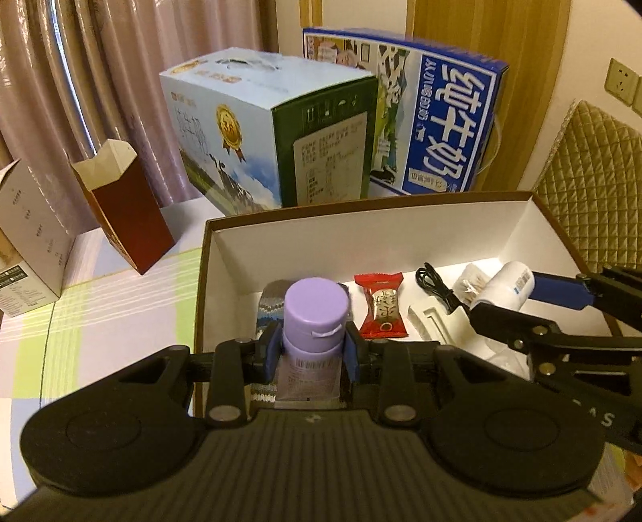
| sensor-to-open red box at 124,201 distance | 280 millimetres |
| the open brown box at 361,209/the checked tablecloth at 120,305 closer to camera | The open brown box |
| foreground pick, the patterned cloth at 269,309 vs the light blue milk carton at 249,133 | The light blue milk carton |
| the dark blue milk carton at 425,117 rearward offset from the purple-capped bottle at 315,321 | 207 millimetres |
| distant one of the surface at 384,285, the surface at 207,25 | The surface at 207,25 |
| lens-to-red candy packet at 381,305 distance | 284 millimetres |
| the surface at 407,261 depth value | 320 millimetres |
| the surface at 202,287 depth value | 204 millimetres |
